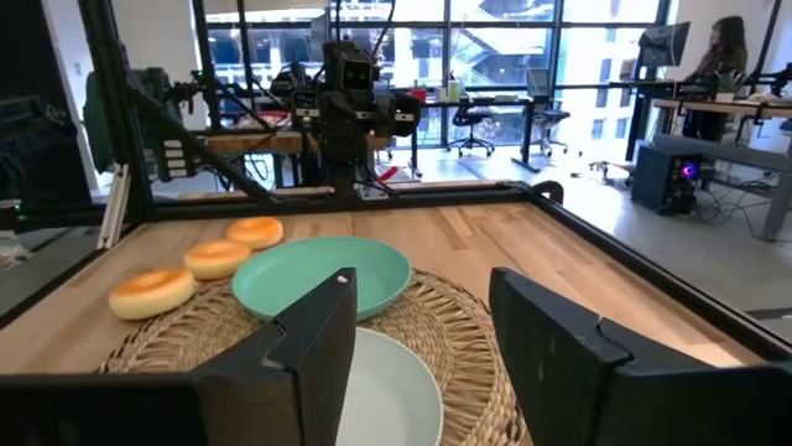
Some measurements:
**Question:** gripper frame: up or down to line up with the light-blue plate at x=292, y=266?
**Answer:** down

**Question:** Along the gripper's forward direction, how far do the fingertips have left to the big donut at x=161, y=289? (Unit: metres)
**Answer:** 0.274

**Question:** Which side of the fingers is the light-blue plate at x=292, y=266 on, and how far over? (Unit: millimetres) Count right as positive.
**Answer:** -138

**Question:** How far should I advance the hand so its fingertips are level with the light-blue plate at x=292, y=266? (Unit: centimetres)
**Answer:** 35.6

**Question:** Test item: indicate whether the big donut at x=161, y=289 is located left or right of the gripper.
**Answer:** left

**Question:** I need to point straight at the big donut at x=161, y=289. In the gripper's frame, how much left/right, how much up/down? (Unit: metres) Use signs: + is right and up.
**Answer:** -0.256, -0.162

